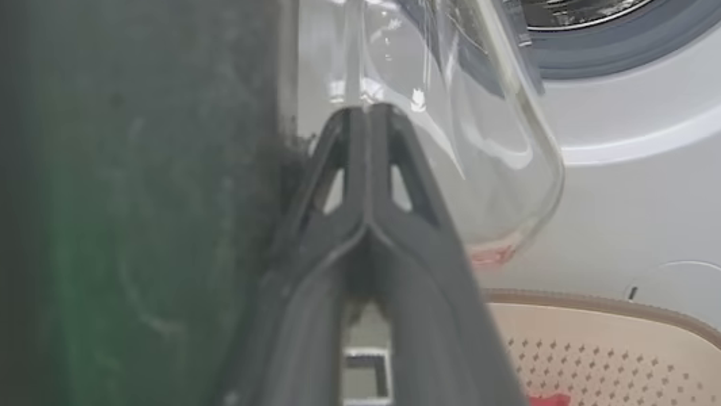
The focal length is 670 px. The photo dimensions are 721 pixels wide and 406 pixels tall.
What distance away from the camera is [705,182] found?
600 millimetres

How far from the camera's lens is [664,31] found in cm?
53.5

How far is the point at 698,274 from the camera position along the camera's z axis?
67.1 cm

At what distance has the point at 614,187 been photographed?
2.031 ft

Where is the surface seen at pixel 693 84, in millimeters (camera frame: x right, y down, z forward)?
(287, -101, 558)

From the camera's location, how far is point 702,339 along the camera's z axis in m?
0.584

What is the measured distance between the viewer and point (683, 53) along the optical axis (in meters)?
0.544

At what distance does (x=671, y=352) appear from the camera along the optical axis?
23.88 inches

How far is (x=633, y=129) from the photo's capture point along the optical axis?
0.593 m

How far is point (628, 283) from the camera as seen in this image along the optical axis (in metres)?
0.692
